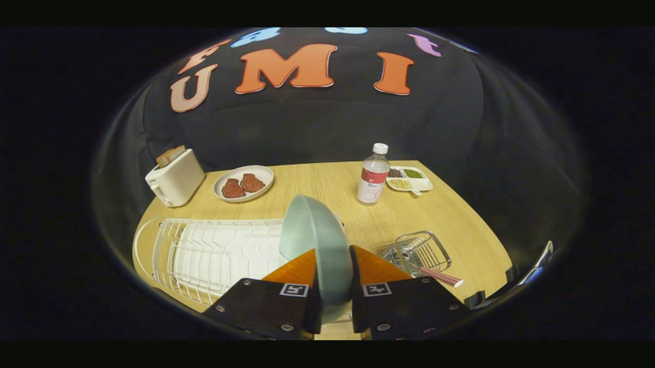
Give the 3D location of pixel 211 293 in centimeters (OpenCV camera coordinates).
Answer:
(-19.6, 16.9, 18.1)

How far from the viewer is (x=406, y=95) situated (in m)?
0.40

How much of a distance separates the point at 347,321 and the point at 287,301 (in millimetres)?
176

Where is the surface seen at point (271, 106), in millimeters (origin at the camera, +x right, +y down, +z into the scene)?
(-157, -326, 406)

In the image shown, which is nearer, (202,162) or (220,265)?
(220,265)

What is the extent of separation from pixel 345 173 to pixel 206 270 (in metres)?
0.47

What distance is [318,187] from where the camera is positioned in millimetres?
417

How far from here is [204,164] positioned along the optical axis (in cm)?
49.6

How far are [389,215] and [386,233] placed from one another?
0.06 meters

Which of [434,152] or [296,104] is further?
[434,152]

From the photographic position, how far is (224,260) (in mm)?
234

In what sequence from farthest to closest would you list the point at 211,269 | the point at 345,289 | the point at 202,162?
1. the point at 202,162
2. the point at 211,269
3. the point at 345,289

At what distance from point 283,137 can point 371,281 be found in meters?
0.53

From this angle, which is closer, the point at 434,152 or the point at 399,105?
the point at 399,105

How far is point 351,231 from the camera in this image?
0.30 m

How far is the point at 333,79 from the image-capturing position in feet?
1.20

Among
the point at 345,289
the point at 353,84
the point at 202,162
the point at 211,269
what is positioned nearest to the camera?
the point at 345,289

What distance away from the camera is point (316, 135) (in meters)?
0.50

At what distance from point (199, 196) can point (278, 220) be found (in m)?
0.32

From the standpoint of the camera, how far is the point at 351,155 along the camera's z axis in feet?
1.87

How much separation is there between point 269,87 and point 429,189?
0.64 metres

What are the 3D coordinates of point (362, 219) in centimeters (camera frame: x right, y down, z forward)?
(10.1, 4.0, 33.0)

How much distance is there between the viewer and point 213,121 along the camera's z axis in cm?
39.2
